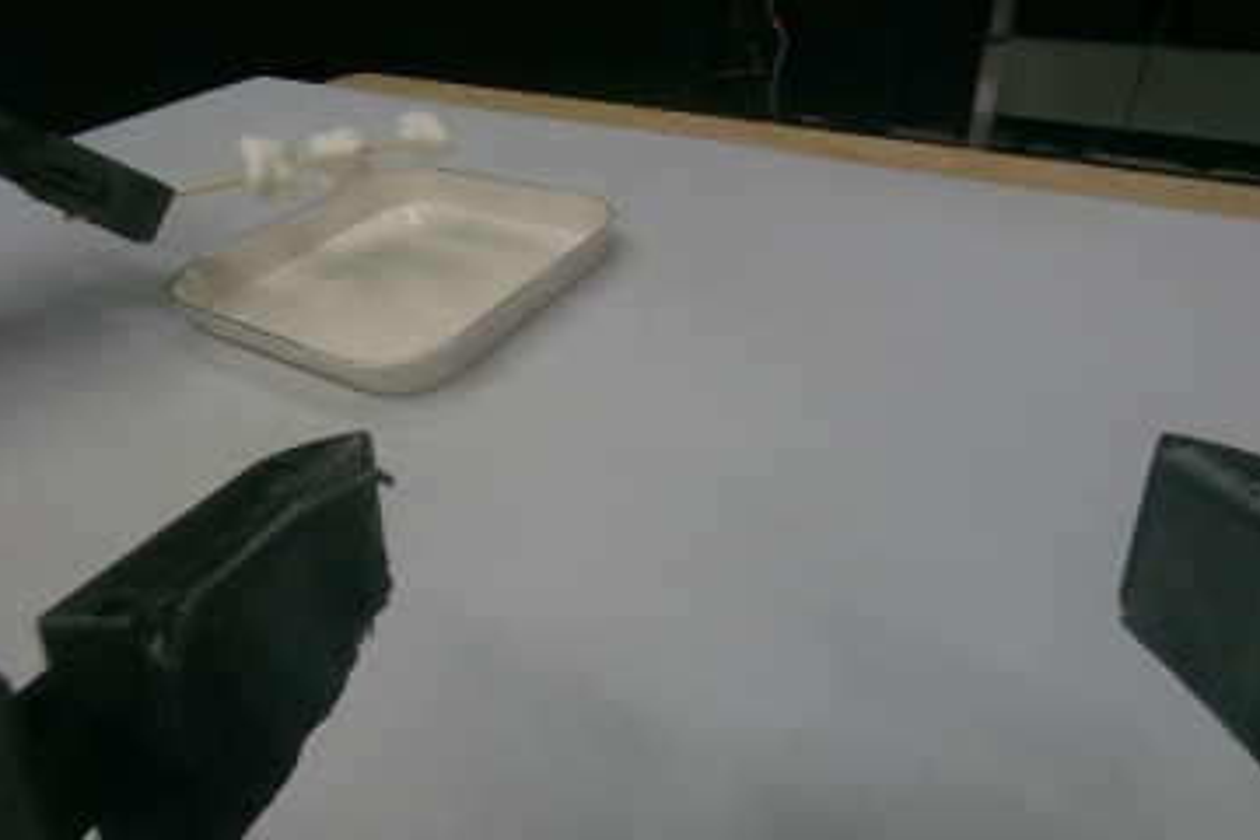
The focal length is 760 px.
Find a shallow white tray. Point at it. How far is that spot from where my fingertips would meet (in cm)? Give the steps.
Where the fingertips would meet: pixel (734, 463), depth ≈ 11.2 cm
Shallow white tray: pixel (372, 288), depth ≈ 33.6 cm
Forward = object depth - fingertip depth = 33.6 - 11.2 = 22.4 cm
Right of the fingertips ≈ -14.2 cm
Down from the fingertips ≈ -6.4 cm
Straight-line distance = √(forward² + right² + down²) = √(22.4² + (-14.2)² + (-6.4)²) = 27.3 cm
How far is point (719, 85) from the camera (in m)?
1.790
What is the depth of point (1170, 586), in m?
0.080
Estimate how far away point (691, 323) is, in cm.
30.0
